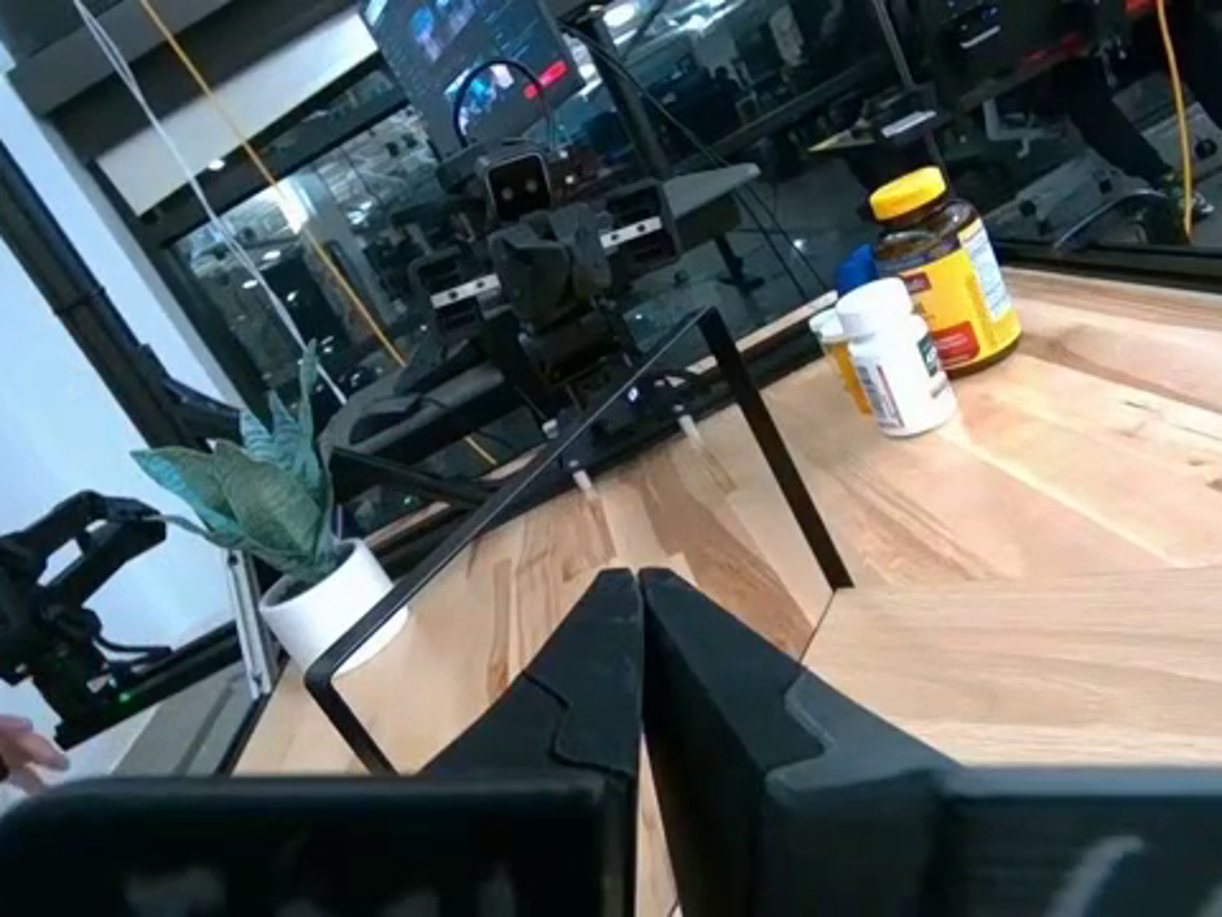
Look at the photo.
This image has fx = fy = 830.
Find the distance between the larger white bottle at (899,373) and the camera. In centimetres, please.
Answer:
About 51.6 cm.
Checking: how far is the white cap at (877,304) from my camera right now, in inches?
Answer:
About 20.3 in.
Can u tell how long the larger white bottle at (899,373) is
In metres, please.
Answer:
About 0.099 m.
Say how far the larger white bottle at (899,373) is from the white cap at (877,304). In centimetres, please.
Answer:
About 4.5 cm.
